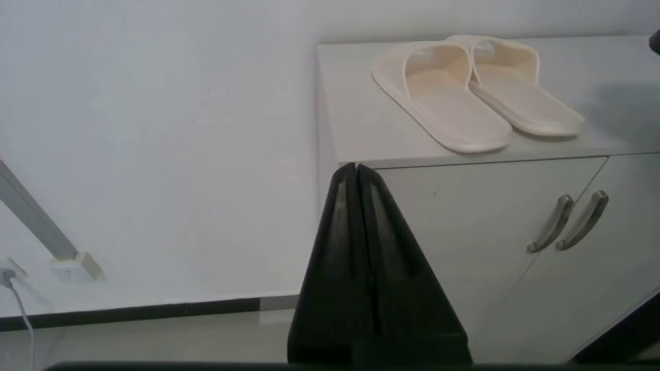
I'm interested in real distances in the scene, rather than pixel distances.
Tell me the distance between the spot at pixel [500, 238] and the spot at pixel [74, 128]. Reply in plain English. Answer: I'd say 68.3 cm.
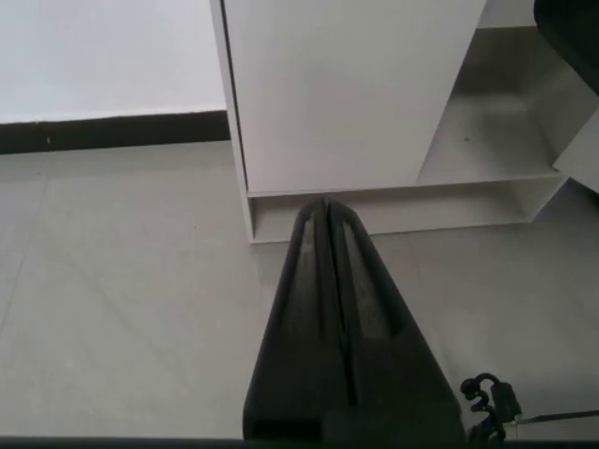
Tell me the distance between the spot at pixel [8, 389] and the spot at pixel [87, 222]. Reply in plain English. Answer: I'd say 29.2 cm.
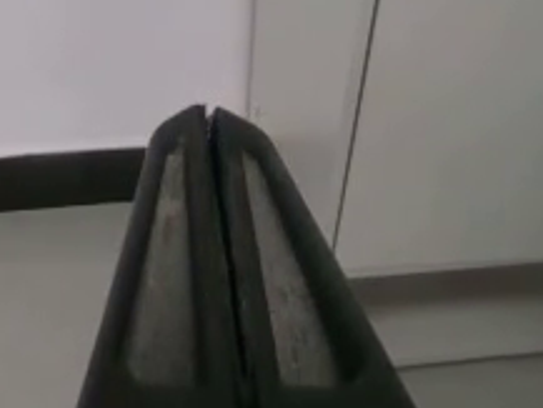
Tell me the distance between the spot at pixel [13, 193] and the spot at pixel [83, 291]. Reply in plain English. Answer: I'd say 14.2 cm.
